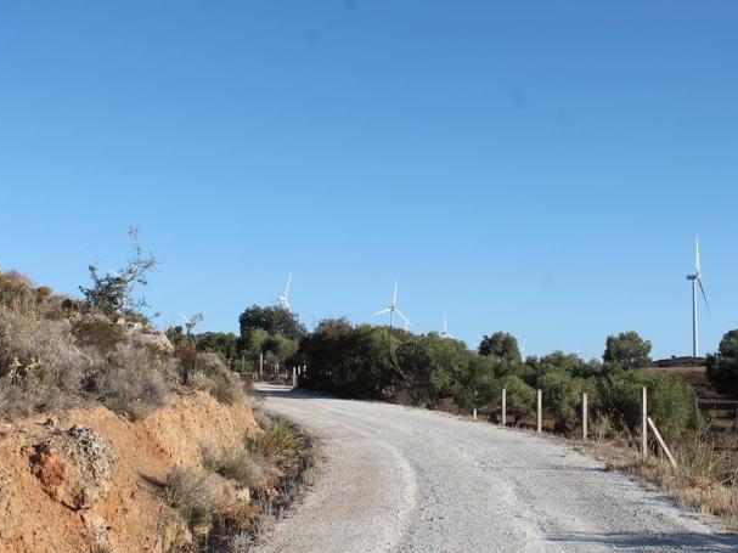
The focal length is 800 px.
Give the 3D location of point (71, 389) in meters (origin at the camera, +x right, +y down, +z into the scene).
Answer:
(-4.70, 1.79, 12.59)

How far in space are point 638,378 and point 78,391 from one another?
2903cm

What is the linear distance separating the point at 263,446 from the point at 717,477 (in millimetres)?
10122

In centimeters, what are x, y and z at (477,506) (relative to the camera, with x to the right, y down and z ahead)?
(170, 360, 1244)

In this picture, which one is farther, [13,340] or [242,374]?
[242,374]

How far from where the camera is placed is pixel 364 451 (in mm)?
19642

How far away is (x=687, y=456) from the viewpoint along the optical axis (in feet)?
57.2

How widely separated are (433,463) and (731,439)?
23.3 feet

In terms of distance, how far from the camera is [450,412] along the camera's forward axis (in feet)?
116

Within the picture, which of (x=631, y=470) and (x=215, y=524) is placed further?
(x=631, y=470)

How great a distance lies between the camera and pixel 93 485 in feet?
34.2

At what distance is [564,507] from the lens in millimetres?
12384

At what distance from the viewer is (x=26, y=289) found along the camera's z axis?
17874 mm

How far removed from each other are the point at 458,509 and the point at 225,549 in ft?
11.8

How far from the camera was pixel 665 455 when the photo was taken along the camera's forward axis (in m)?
18.4

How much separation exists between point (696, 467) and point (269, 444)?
32.1 feet

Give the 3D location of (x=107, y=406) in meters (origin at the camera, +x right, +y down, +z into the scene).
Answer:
(-4.39, 2.19, 13.41)

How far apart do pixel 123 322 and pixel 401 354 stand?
77.0ft

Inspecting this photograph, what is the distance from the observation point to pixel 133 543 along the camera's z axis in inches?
424

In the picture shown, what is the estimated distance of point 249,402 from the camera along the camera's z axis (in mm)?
24224

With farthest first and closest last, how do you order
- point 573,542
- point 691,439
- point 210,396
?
point 691,439
point 210,396
point 573,542

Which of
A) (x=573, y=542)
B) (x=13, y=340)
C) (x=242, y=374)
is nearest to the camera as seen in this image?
(x=573, y=542)
